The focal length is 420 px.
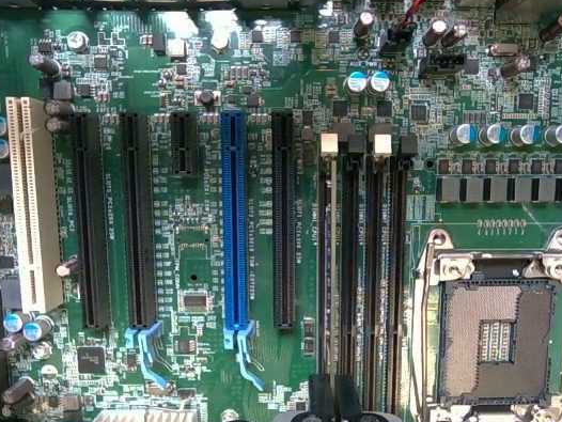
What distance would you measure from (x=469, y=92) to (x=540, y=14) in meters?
0.04

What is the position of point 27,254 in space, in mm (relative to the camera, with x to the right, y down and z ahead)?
(-102, 18, 171)

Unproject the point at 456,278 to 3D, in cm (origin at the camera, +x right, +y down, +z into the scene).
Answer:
(7.7, 2.9, 17.8)

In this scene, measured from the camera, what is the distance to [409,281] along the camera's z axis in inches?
7.18

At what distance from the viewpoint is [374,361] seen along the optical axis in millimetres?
184

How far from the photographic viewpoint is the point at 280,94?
179 millimetres

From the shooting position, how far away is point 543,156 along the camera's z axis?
7.00 inches

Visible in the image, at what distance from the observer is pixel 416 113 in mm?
178

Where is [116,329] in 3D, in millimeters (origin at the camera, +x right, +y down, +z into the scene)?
(-73, 53, 188)

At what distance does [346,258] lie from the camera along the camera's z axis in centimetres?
18.2

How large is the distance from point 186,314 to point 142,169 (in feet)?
0.22

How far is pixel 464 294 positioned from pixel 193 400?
0.13m

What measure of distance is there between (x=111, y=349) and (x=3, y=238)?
0.219 feet

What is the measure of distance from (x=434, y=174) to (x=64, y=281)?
0.550 ft

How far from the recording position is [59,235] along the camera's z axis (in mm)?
184

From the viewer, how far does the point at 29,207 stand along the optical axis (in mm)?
170

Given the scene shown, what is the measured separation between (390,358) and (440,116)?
108 mm

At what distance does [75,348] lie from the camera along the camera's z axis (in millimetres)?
189
